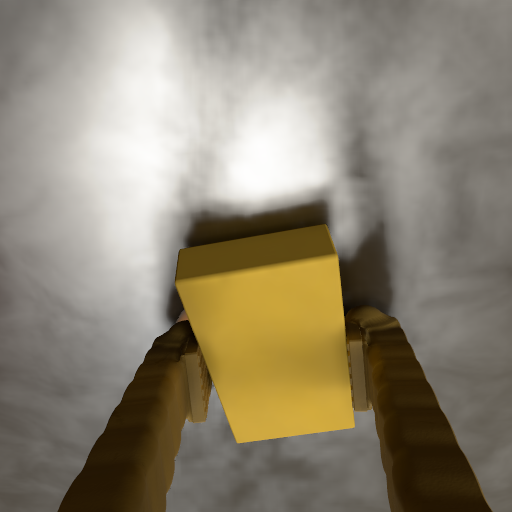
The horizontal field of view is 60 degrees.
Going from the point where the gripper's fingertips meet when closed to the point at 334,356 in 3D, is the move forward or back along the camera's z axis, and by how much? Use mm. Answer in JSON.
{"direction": "back", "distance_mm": 20}

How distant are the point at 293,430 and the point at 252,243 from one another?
0.115m

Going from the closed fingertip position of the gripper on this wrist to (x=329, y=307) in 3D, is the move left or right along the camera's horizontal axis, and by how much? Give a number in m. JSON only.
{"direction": "right", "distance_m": 0.021}

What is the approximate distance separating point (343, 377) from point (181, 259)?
98 millimetres

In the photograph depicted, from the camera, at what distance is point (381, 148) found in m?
0.175

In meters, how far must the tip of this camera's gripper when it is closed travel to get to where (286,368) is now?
0.017

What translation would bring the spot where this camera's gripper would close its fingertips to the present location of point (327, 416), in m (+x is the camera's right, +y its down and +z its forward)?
(0.027, 0.035, 0.008)

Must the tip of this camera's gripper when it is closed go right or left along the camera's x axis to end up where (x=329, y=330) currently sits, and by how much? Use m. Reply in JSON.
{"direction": "right", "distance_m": 0.022}

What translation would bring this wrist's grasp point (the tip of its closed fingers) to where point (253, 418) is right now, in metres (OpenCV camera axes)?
(-0.012, 0.035, 0.007)

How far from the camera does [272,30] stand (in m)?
0.149

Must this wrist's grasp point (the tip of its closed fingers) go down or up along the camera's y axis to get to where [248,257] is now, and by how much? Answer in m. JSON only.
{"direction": "up", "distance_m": 0.050}

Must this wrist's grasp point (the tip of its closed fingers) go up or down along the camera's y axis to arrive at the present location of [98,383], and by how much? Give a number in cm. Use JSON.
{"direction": "down", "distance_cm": 2.6}

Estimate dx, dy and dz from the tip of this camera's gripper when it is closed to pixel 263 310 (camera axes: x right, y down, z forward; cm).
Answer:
(-0.7, -2.7, -3.8)

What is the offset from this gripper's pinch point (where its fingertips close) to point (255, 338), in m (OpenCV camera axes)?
(-0.011, -0.013, -0.029)

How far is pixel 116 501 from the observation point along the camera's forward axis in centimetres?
10.2

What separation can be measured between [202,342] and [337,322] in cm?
6.1

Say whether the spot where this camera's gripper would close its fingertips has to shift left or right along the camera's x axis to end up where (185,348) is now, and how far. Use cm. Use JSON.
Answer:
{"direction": "left", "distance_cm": 4.3}

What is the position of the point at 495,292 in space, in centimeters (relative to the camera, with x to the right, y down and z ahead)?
(11.9, 1.8, 22.2)

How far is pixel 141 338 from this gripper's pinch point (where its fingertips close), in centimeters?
7.4

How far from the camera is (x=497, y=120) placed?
168 mm
